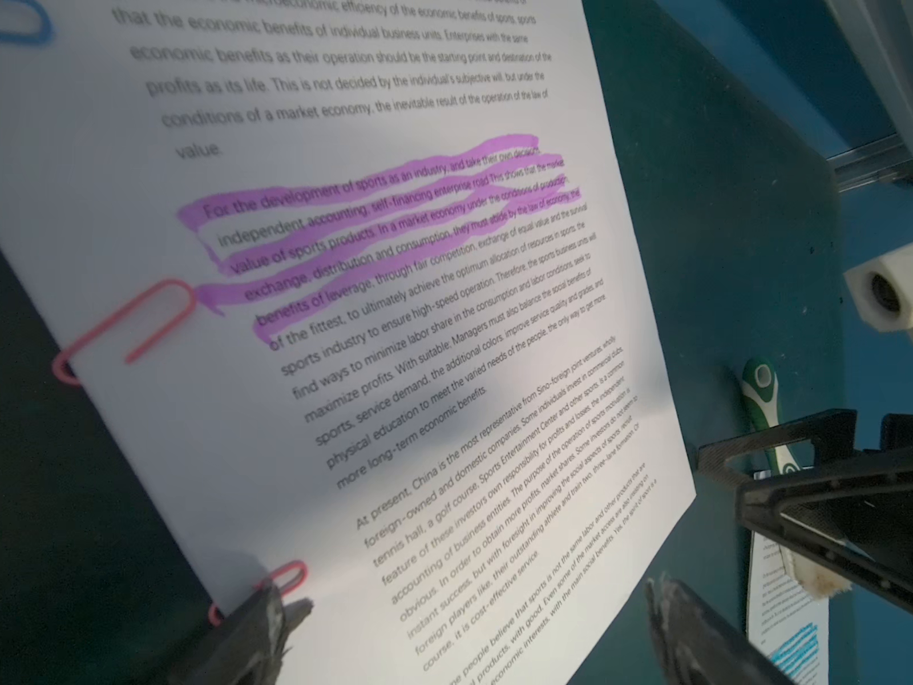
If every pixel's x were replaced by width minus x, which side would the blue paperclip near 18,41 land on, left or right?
right
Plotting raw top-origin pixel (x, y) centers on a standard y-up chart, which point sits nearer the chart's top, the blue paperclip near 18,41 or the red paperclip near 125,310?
the red paperclip
